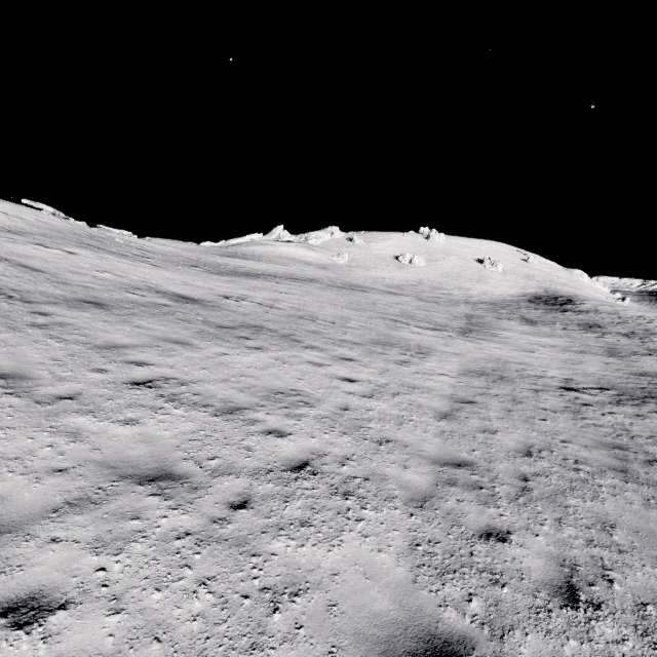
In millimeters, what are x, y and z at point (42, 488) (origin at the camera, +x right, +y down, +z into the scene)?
(-3729, 2082, 4285)

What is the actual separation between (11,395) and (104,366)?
1838 millimetres

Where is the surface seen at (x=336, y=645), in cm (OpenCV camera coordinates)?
(8, 316, 328)

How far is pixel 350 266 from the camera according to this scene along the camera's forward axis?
2953 inches

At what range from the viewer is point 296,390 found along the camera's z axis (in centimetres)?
886

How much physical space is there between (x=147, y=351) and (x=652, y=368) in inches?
1098

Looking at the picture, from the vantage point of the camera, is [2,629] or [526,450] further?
[526,450]

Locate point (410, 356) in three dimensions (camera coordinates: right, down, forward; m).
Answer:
(3.64, 1.26, 14.66)

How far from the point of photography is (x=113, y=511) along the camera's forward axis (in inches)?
165

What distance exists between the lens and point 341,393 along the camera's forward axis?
9320 millimetres

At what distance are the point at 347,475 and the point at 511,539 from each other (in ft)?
8.93

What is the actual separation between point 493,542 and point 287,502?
3191mm

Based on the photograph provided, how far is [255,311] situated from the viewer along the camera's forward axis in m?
16.0

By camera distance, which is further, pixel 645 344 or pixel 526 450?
pixel 645 344

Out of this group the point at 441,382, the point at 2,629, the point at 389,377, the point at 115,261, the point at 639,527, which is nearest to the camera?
the point at 2,629

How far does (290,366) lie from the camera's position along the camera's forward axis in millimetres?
10336

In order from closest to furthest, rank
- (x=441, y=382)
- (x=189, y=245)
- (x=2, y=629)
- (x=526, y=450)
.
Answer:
1. (x=2, y=629)
2. (x=526, y=450)
3. (x=441, y=382)
4. (x=189, y=245)

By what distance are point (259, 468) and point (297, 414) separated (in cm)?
215

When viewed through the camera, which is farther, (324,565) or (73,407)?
(73,407)

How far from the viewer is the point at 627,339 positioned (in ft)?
101

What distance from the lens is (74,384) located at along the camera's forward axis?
6.71m

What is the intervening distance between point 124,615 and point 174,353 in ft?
22.6

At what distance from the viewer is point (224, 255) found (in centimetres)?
5016
